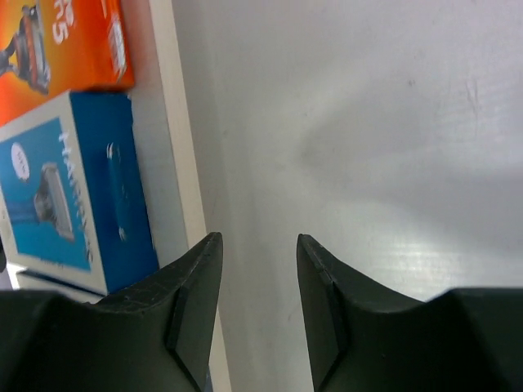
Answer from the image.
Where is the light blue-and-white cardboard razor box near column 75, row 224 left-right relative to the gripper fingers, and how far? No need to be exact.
Left by 11 cm.
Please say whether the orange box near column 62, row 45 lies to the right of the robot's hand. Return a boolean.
False
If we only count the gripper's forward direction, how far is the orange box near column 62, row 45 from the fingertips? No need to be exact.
10 cm.
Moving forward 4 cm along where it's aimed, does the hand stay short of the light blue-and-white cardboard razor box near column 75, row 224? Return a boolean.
False
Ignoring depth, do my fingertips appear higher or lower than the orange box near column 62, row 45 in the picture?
Lower.
